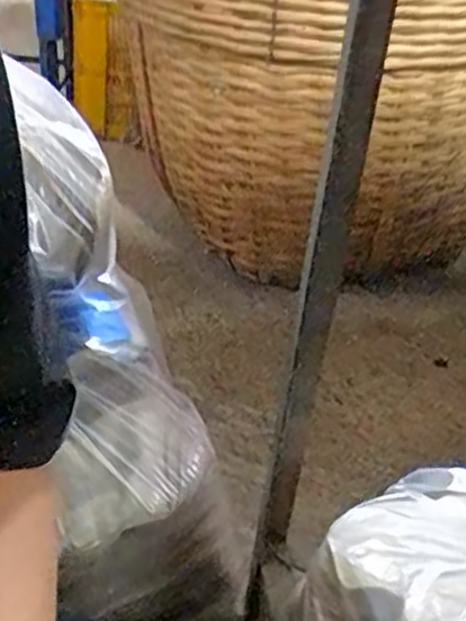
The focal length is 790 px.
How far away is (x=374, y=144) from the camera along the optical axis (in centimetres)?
122.0

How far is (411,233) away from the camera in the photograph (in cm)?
127.0

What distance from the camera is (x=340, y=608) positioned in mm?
515

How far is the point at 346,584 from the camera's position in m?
0.51

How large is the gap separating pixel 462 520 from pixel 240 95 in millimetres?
745

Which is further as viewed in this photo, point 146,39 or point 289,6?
point 146,39

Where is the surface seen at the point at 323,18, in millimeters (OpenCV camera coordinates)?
(110, -355, 966)

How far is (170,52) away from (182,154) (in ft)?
0.54

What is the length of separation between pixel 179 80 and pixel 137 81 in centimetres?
15.2

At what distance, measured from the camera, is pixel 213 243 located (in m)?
1.33

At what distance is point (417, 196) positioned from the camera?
4.063 ft

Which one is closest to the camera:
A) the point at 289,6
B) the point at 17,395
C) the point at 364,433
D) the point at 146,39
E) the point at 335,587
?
the point at 17,395

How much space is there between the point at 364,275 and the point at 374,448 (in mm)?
364

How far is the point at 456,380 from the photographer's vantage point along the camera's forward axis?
1.24m

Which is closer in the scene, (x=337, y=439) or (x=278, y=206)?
(x=337, y=439)

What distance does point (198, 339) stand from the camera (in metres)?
1.36

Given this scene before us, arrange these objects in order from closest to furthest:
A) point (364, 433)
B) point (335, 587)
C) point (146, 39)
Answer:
point (335, 587)
point (364, 433)
point (146, 39)

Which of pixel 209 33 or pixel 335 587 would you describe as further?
pixel 209 33

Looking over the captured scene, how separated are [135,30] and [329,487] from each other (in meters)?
0.77

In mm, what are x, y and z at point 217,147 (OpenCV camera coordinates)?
(-23, -247, 1209)

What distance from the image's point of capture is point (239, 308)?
137.6 cm

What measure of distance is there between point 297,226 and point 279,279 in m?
0.12

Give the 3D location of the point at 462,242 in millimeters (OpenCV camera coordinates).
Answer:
(374, -111, 1289)
